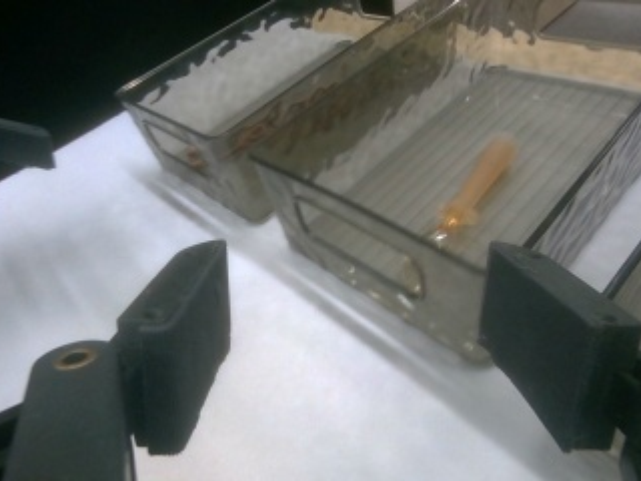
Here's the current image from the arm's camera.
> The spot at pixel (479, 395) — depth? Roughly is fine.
approximately 8 inches
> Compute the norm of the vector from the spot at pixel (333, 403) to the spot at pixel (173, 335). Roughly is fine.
approximately 7 inches
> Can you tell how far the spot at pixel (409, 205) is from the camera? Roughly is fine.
approximately 12 inches
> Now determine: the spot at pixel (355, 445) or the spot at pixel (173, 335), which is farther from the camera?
the spot at pixel (355, 445)
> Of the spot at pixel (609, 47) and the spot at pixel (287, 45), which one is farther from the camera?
the spot at pixel (287, 45)
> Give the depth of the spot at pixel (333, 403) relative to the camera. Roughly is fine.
approximately 8 inches
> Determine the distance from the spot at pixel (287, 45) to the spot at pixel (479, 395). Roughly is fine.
approximately 15 inches
